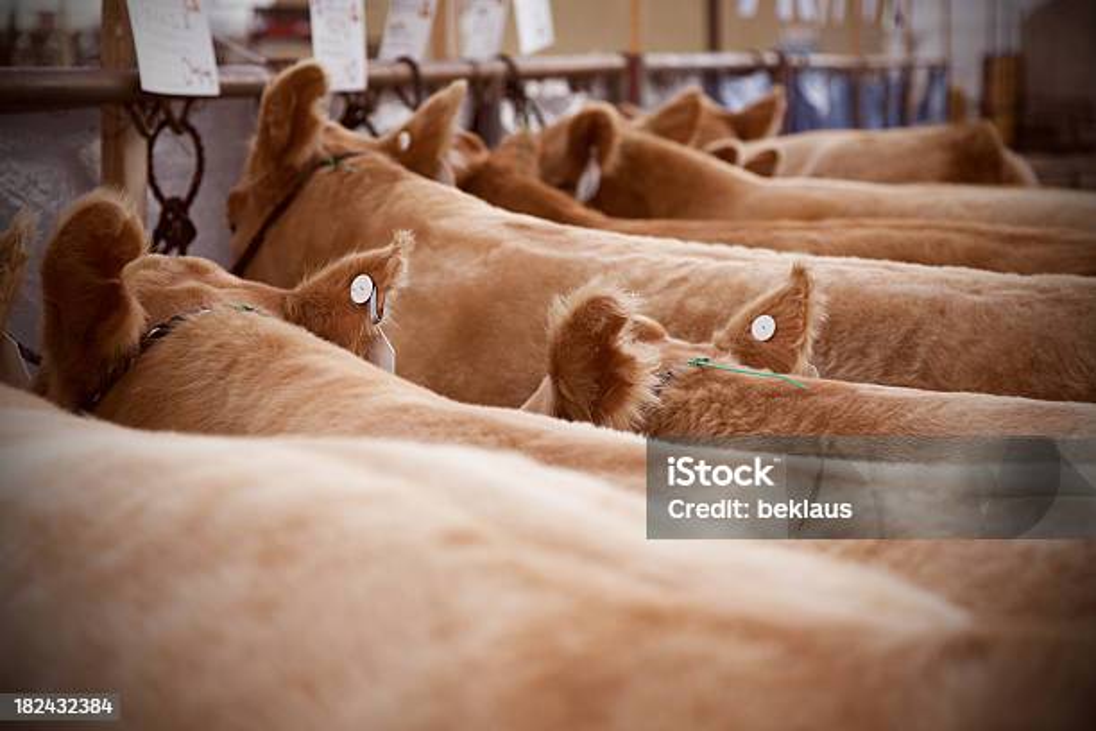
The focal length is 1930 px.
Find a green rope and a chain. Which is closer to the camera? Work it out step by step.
Green rope: at (745, 371), depth ~ 219.1 cm
Chain: at (171, 206), depth ~ 321.6 cm
Compare the depths: 219.1 < 321.6
Answer: green rope
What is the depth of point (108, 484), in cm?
156.0
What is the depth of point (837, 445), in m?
2.05
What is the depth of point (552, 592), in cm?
138.8
